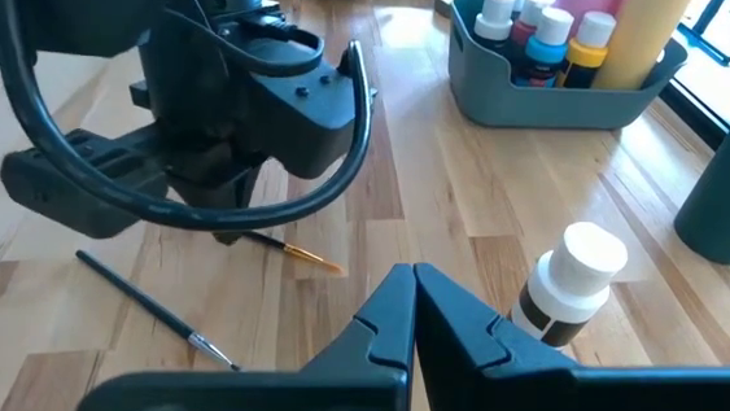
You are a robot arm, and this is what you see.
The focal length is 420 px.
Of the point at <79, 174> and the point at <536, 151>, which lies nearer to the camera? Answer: The point at <79, 174>
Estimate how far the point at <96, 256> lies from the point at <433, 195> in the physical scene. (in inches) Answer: 9.5 in
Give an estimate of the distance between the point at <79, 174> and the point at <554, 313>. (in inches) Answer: 7.6 in
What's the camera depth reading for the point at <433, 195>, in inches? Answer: 13.2 in
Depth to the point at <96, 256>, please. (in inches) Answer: 10.9 in
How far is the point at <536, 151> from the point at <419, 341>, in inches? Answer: 13.2 in
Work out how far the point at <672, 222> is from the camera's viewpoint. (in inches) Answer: 12.9 in
